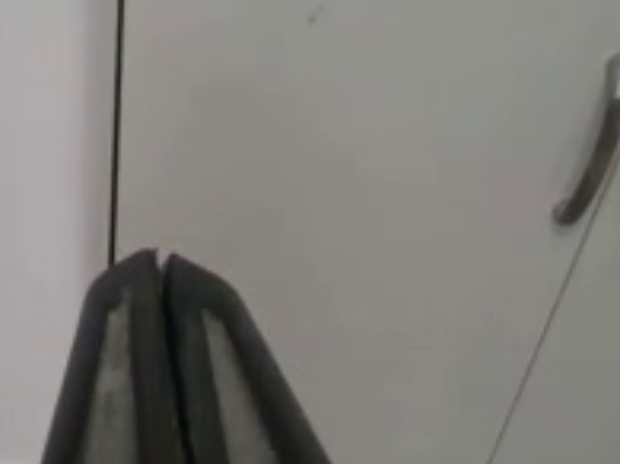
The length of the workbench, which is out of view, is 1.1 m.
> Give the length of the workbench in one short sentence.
The workbench is 1.1 m long.
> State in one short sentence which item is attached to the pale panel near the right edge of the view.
A curved metallic handle is on the pale panel.
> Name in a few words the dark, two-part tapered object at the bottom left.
The gripper's fingers
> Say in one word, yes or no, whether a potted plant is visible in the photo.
No
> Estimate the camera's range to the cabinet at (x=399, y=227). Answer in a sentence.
In camera coordinates, the cabinet at (x=399, y=227) has a depth of 51.6 centimeters.
